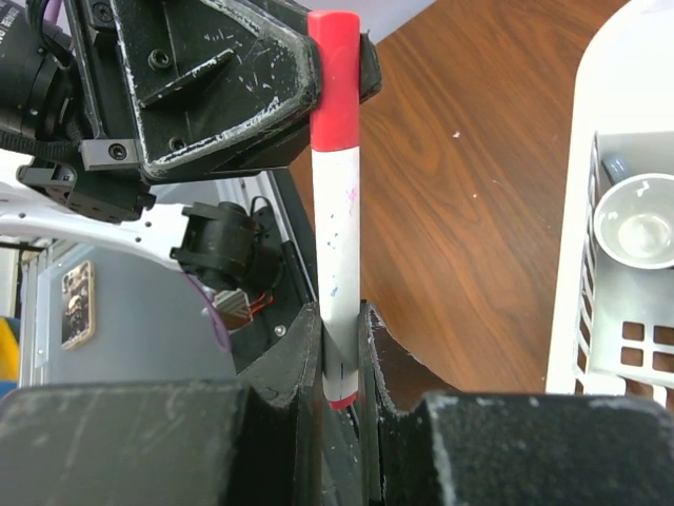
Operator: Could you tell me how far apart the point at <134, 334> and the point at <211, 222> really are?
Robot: Best guess: 12.7 in.
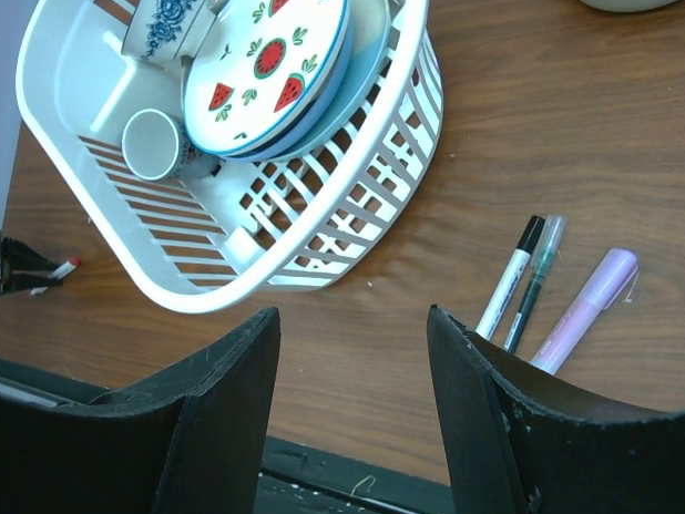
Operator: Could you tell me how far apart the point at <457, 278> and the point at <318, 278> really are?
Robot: Best guess: 4.7 in.
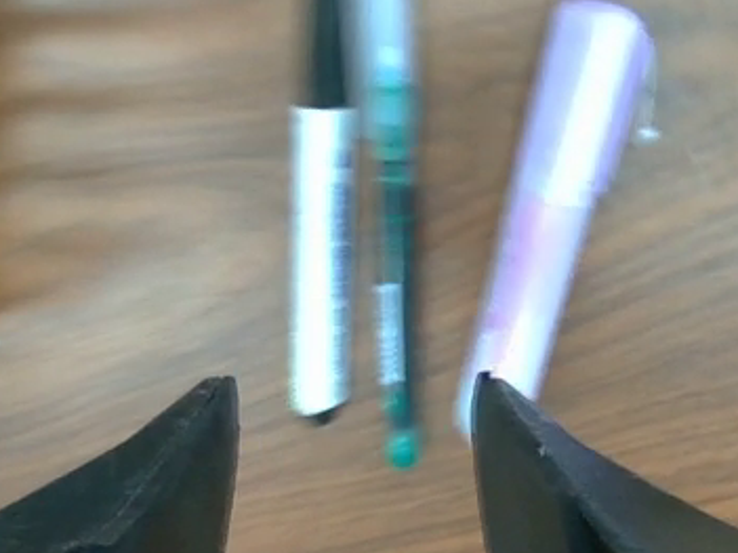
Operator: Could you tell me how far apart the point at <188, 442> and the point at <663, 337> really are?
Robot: Best guess: 6.3 in.
